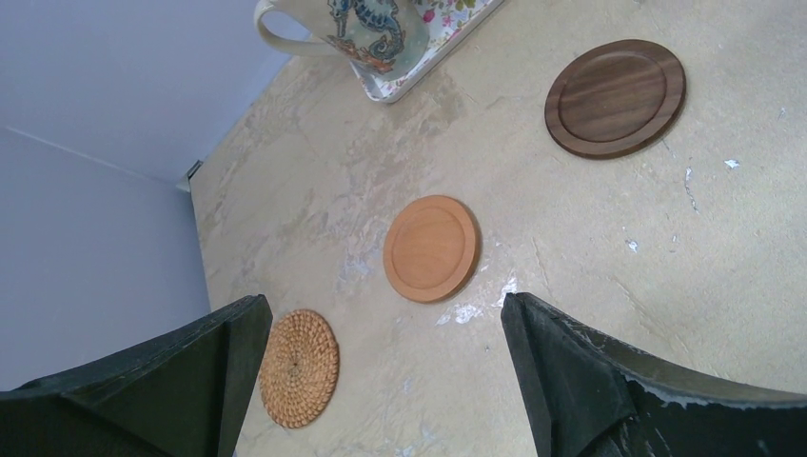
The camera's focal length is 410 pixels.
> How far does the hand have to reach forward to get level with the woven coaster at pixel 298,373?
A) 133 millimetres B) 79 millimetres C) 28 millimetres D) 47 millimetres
B
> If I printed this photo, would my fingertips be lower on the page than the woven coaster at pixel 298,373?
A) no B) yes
A
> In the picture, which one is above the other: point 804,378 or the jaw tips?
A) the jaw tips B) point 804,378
A
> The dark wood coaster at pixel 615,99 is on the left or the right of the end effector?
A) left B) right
B
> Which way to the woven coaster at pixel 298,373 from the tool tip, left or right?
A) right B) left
B
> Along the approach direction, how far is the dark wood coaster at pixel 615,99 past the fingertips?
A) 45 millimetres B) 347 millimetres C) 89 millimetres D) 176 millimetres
D
